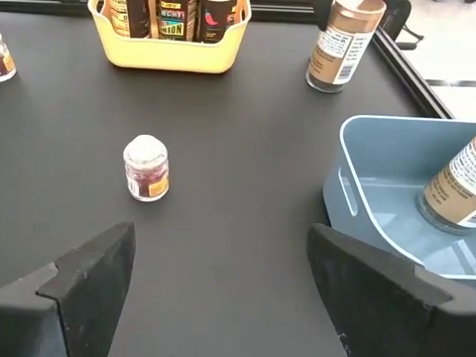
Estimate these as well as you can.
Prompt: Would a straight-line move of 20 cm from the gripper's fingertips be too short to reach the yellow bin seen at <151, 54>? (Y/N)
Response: Y.

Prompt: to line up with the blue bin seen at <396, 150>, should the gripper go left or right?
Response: Right.

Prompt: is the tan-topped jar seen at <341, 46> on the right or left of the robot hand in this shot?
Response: Right.

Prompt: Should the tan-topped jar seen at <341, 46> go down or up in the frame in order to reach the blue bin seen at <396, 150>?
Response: Down.

